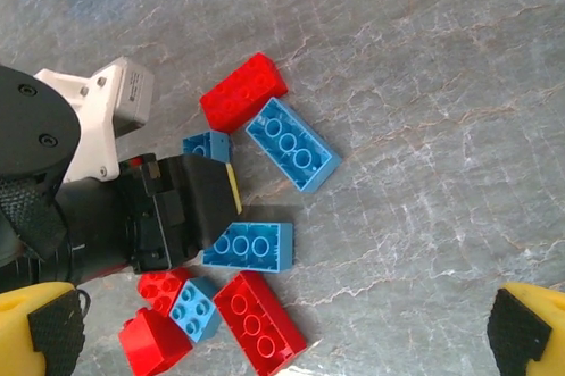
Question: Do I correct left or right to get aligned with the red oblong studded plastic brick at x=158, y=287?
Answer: left

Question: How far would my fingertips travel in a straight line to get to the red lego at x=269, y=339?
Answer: 21.3 cm

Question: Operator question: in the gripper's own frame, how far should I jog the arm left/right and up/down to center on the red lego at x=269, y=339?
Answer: 0.9 cm left; 16.9 cm down

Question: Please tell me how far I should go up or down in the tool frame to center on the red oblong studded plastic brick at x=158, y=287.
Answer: 18.2 cm down

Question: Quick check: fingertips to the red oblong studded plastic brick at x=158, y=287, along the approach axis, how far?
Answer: 18.7 cm

